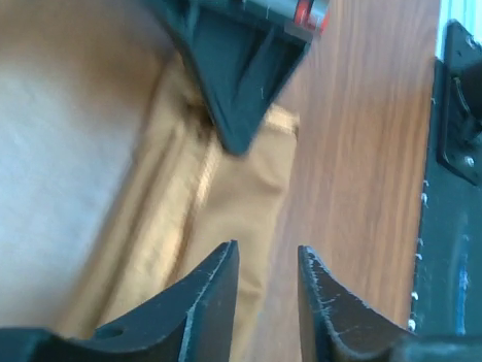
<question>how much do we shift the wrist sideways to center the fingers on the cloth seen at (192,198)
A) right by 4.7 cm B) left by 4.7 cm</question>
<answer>B) left by 4.7 cm</answer>
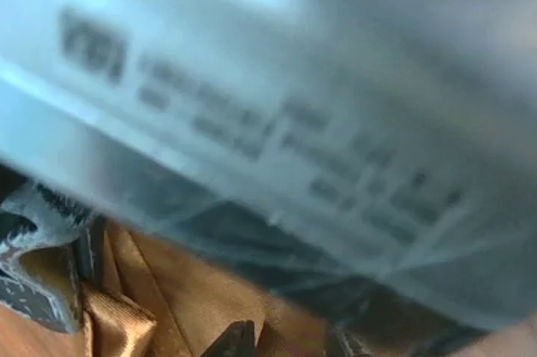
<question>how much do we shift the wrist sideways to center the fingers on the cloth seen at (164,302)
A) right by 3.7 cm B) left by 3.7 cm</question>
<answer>B) left by 3.7 cm</answer>
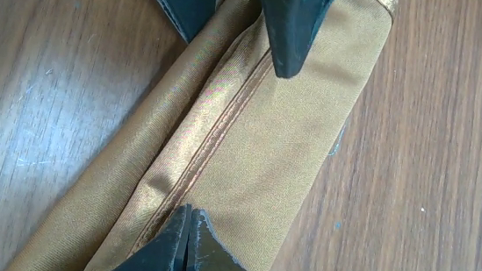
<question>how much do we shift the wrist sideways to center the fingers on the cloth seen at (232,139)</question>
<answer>Right by 1.8 cm</answer>
